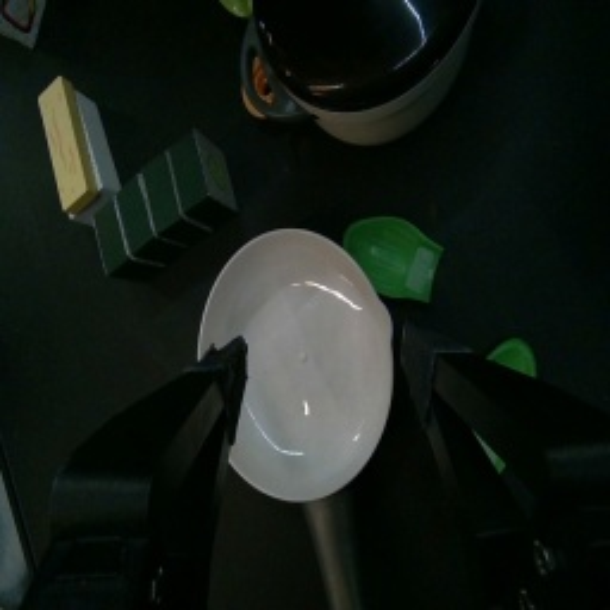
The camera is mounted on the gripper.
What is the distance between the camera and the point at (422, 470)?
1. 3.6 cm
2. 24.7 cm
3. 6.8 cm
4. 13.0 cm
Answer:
2
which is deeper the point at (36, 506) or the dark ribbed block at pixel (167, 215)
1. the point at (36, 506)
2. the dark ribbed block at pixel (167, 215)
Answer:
1
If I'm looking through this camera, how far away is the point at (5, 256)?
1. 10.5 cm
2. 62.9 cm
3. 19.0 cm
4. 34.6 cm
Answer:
4
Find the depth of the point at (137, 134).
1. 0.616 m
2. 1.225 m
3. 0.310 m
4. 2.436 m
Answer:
3
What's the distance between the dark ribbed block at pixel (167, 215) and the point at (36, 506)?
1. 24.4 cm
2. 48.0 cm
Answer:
1
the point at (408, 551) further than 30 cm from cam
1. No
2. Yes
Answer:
1
